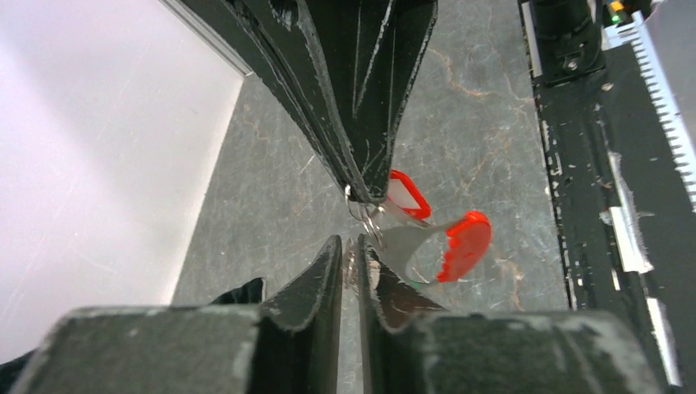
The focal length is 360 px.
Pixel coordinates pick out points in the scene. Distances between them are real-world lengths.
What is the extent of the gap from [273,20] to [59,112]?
75.6 centimetres

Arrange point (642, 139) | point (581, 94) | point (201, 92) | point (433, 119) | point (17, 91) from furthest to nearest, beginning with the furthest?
1. point (201, 92)
2. point (17, 91)
3. point (433, 119)
4. point (581, 94)
5. point (642, 139)

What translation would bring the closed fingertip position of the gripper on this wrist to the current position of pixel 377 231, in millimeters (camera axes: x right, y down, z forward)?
(12, -4, 3)

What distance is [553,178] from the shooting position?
416 millimetres

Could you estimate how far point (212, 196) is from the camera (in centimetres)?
80.8

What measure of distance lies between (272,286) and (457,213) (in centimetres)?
31.9

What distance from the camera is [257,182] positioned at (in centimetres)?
73.7

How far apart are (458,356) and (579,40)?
1.854 feet

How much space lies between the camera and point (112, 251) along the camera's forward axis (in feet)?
2.222

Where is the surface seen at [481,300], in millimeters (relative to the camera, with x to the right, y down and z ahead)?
(145, 116, 401)

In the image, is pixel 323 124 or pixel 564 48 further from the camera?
pixel 564 48

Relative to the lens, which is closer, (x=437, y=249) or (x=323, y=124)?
(x=323, y=124)

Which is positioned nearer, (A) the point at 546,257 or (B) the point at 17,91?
(A) the point at 546,257

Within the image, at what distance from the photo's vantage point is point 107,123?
2.320 ft

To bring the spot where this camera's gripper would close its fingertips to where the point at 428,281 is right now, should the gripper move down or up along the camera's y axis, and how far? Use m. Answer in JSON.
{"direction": "down", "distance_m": 0.086}

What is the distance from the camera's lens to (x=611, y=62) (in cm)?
43.6

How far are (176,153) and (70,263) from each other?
306mm

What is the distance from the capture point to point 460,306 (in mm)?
411

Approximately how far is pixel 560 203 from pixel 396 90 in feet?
1.129

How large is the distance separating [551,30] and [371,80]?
474 mm

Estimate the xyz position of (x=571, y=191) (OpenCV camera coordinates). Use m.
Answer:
(0.247, -0.007, 0.399)

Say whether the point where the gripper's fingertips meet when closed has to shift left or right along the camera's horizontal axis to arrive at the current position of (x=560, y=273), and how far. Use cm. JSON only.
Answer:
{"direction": "right", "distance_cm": 22.0}

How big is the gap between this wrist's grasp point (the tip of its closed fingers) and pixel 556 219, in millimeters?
337

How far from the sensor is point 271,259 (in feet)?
2.010

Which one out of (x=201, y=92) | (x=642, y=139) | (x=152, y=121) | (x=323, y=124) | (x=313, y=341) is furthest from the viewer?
(x=201, y=92)

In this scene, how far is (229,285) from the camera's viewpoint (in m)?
0.642

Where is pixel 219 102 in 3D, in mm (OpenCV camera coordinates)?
(-359, -257, 946)
